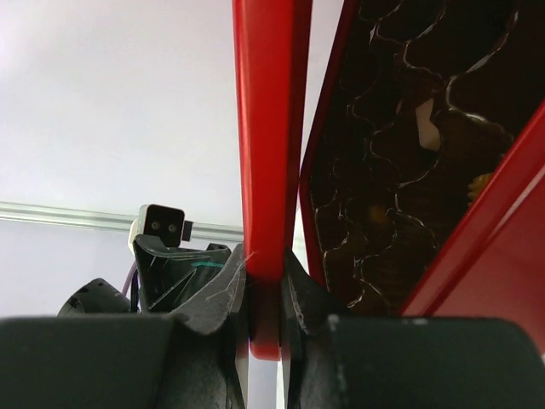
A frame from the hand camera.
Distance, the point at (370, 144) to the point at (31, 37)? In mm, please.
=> ~349 mm
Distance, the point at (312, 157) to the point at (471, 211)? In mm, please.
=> ~198 mm
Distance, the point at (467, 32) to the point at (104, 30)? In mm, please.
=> ~308 mm
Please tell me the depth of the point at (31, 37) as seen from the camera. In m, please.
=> ~0.320 m
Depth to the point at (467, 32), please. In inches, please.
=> ~5.0 in
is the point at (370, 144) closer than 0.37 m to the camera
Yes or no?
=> Yes
